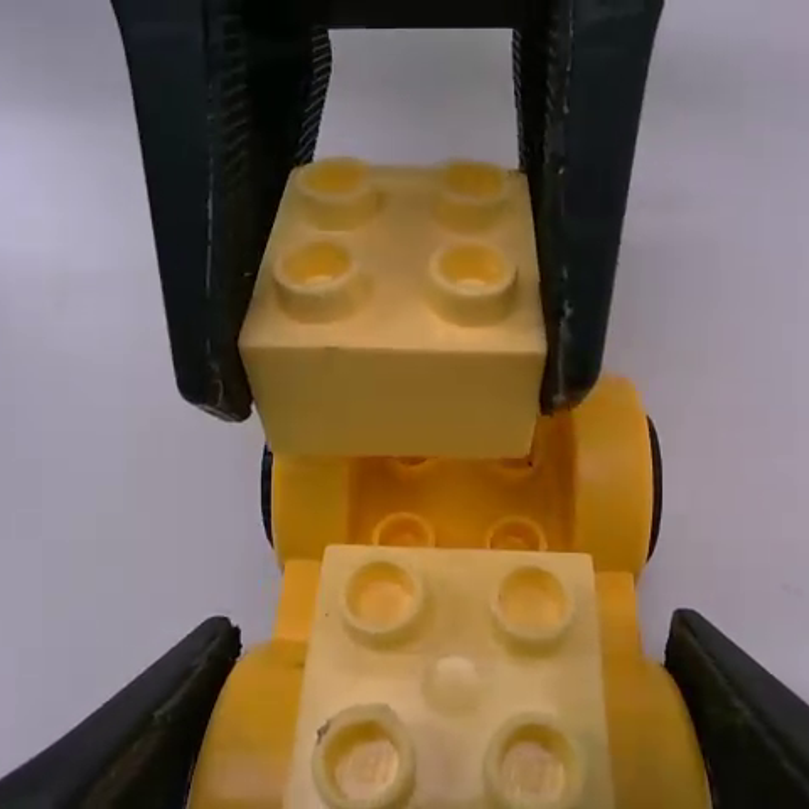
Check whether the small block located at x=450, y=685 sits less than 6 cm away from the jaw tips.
yes
